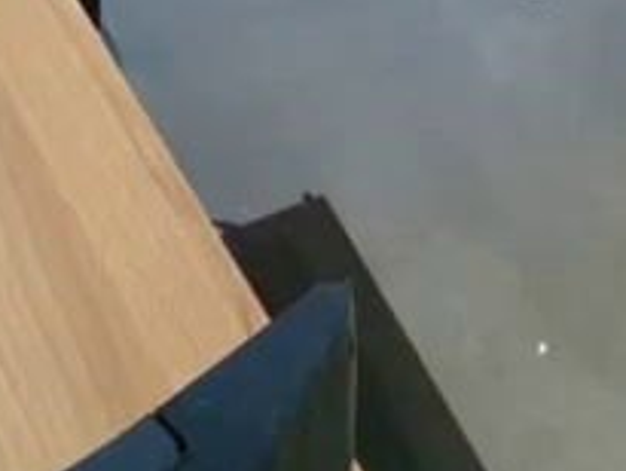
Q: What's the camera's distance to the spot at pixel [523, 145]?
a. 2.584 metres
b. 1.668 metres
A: b
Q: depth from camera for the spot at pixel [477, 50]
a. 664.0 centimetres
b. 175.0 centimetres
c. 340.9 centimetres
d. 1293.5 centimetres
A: b
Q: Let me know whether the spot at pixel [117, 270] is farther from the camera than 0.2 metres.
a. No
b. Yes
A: b
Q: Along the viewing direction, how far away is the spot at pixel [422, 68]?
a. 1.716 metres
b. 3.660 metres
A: a
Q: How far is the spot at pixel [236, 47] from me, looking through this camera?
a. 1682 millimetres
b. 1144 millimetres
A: a
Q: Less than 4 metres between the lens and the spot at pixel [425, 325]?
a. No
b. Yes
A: b
